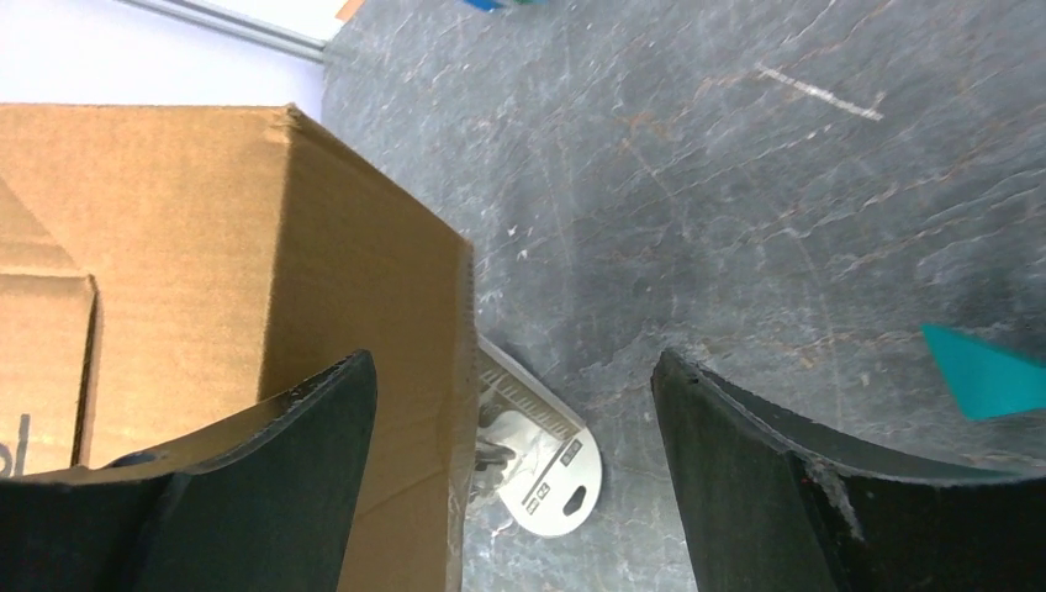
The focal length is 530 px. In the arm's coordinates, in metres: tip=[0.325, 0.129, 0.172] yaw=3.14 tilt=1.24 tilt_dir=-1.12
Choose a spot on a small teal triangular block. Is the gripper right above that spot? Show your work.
Small teal triangular block: pixel (997, 379)
Going straight down, the gripper lands at: (791, 361)
Offset right in the image: about 0.077 m
Offset up in the image: about -0.007 m
Image right, in the arm's axes = (cos(yaw), sin(yaw)) = (cos(3.14), sin(3.14)) = (-1.000, 0.002)
Image up, in the arm's axes = (-sin(yaw), cos(yaw)) = (-0.002, -1.000)
Move = offset right * image right + offset up * image up = 0.077 * (-1.000, 0.002) + (-0.007) * (-0.002, -1.000) = (-0.077, 0.007) m
New position = tip + move = (0.325, 0.129) + (-0.077, 0.007) = (0.248, 0.136) m
Distance to move = sqrt((-0.077)^2 + 0.007^2) = 0.077 m
Lined up (within 0.02 m)? 0.077 >= 0.02, so no
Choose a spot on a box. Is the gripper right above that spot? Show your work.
Box: pixel (220, 255)
Going straight down, the gripper lands at: (791, 361)
Offset right in the image: about -0.024 m
Offset up in the image: about 0.024 m
Image right, in the arm's axes = (cos(yaw), sin(yaw)) = (cos(3.14), sin(3.14)) = (-1.000, 0.002)
Image up, in the arm's axes = (-sin(yaw), cos(yaw)) = (-0.002, -1.000)
Move = offset right * image right + offset up * image up = -0.024 * (-1.000, 0.002) + 0.024 * (-0.002, -1.000) = (0.024, -0.024) m
New position = tip + move = (0.325, 0.129) + (0.024, -0.024) = (0.349, 0.105) m
Distance to move = sqrt(0.024^2 + (-0.024)^2) = 0.034 m
Lined up (within 0.02 m)? 0.034 >= 0.02, so no
